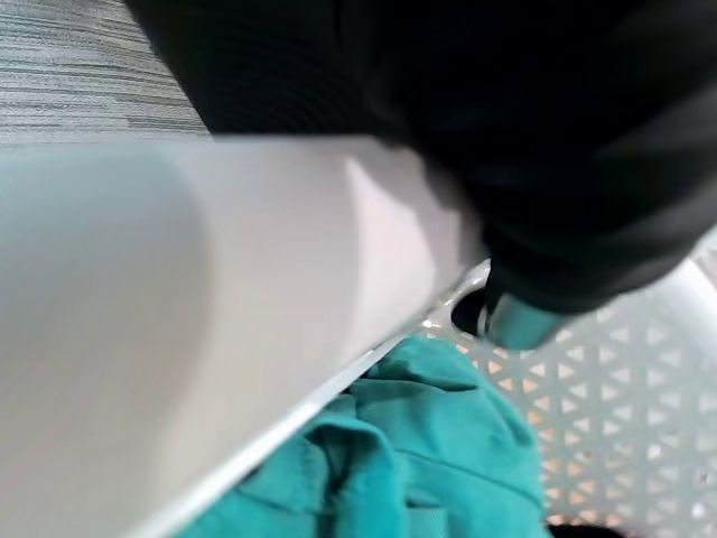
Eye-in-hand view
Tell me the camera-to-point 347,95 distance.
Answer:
Estimated at 2.6 inches.
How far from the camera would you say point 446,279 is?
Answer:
I'd say 2.8 inches.
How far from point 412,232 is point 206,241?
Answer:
The distance is about 1.4 inches.
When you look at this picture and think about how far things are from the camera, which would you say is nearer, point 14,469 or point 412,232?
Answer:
It's point 14,469.
